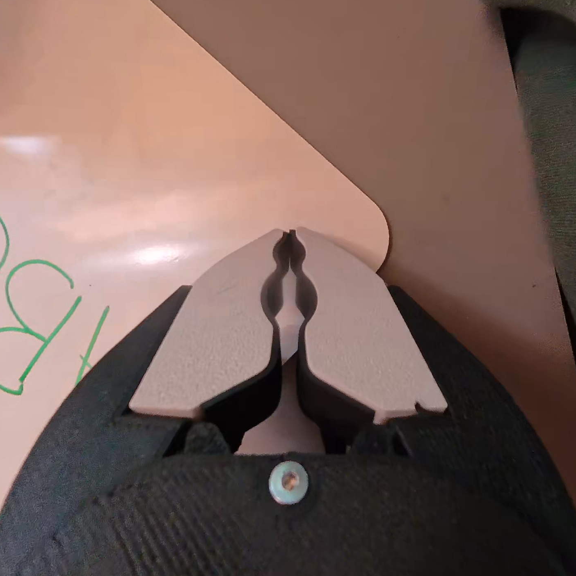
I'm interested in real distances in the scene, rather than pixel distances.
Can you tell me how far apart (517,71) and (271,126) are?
10.7cm

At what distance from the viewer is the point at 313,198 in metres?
0.145

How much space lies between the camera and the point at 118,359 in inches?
2.99

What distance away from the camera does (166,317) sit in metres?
0.086

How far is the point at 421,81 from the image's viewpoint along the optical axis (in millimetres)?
136

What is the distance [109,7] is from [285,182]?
0.134 metres

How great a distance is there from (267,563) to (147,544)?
1.6cm

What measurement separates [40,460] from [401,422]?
0.064 metres

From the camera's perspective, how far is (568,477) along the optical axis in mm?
134

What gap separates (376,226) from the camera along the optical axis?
0.463 feet

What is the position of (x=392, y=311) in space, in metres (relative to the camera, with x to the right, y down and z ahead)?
(0.028, 0.005, 0.089)

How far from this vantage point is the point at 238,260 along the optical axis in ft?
0.350

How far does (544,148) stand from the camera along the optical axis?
0.125 metres

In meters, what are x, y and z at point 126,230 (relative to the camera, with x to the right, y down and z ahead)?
(-0.079, -0.029, 0.160)

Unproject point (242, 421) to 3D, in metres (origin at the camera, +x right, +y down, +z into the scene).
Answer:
(-0.010, 0.028, 0.074)

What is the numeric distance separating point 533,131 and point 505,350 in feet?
0.295

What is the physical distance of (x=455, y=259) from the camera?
5.40 inches

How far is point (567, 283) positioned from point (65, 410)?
16.6 cm
